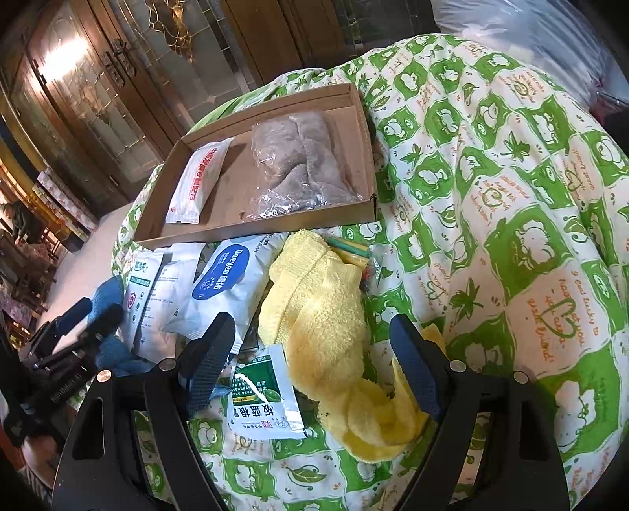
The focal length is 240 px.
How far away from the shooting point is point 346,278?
0.160 m

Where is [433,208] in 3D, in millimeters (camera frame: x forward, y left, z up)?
(173, -96, 38)

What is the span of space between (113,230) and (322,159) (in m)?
2.110

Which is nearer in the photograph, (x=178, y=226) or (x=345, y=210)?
(x=345, y=210)

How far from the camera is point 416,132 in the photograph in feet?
0.648

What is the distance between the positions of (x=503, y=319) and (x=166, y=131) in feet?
5.028

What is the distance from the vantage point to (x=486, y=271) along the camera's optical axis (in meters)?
0.111

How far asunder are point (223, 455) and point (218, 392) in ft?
0.193

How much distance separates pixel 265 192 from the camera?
23.1 cm

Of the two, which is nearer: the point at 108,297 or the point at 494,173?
the point at 494,173

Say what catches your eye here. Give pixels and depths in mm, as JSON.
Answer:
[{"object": "cardboard tray", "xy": [256, 228], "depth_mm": 224}, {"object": "blue-label packet", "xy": [228, 283], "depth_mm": 185}, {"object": "bagged grey cloth", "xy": [303, 165], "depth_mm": 226}, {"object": "green packet", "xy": [263, 397], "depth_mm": 141}, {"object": "yellow towel", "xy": [322, 315], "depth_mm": 145}, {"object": "rumpled green-and-white quilt", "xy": [491, 197], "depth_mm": 112}]

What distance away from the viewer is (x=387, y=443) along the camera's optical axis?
102 mm

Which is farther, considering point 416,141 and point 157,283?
point 157,283

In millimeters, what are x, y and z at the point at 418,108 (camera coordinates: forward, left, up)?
(193, -106, 149)

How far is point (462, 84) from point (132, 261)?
0.463m

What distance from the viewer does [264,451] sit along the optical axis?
0.451 feet

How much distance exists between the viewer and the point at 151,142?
1.114 m

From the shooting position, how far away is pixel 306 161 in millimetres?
230
